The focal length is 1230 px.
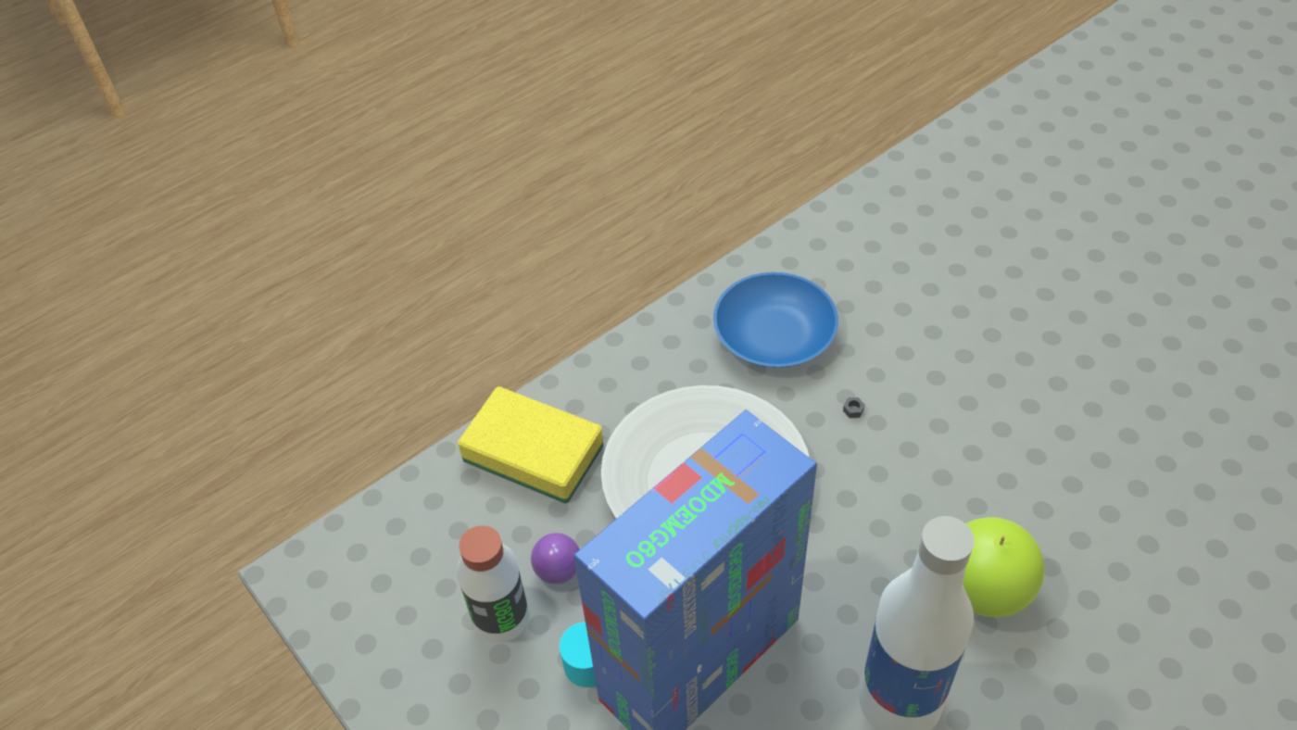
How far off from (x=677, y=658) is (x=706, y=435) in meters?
0.290

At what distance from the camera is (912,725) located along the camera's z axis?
86.2 cm

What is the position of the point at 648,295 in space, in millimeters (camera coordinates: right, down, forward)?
(1, -120, 2116)

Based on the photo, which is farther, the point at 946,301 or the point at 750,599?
the point at 946,301

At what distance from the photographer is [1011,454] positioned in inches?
40.56

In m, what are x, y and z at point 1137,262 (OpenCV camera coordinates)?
(0.461, -0.097, 1.159)

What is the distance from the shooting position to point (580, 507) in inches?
39.94

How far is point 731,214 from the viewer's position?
223.0 centimetres

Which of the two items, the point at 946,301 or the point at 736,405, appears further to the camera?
the point at 946,301

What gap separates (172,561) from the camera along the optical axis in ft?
5.978

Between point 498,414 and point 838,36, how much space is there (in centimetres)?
174.4

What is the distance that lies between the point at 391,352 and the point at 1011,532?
53.28 inches

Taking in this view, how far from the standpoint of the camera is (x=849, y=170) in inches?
90.12

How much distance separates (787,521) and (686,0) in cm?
204.6

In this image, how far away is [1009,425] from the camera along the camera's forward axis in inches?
41.28

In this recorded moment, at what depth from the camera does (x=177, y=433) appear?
1.970 meters

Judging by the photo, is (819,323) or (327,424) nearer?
(819,323)
